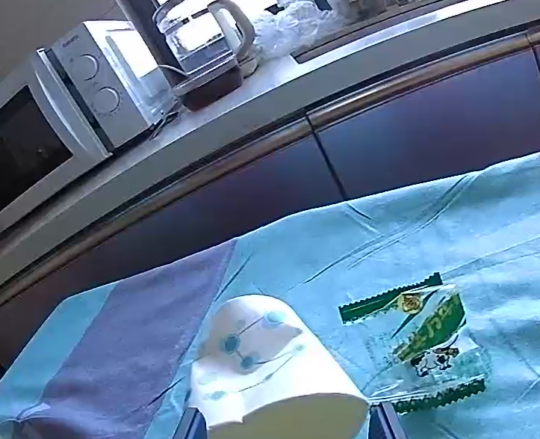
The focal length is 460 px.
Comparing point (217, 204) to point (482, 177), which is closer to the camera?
point (482, 177)

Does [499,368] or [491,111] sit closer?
[499,368]

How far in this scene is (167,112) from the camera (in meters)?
0.946

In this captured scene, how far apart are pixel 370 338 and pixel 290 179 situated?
1.351 feet

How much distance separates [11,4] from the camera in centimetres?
101.7

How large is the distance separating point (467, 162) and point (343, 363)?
47.9cm

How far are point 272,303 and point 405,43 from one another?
1.510ft

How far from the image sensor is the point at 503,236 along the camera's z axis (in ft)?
0.825

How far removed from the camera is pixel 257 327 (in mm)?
213

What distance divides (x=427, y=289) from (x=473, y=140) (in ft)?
1.528

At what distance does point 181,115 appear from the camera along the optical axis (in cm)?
89.3

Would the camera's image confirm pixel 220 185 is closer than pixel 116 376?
No

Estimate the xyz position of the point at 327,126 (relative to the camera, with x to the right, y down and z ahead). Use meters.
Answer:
(0.075, -0.125, 0.601)

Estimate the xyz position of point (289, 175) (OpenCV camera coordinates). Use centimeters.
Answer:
(2.6, -6.1, 62.8)

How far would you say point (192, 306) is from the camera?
1.185ft

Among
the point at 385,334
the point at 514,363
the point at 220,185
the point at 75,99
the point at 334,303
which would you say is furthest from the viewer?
the point at 75,99

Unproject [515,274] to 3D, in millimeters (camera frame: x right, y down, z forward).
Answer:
(132, 25, 220)

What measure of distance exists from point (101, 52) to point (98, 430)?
68.2 centimetres

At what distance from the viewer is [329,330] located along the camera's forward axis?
25.9 centimetres

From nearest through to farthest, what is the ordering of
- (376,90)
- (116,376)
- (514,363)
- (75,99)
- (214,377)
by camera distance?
(514,363) → (214,377) → (116,376) → (376,90) → (75,99)

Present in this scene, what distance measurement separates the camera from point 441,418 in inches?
6.75

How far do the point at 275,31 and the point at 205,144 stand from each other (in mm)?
510

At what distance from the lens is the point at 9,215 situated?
33.72 inches
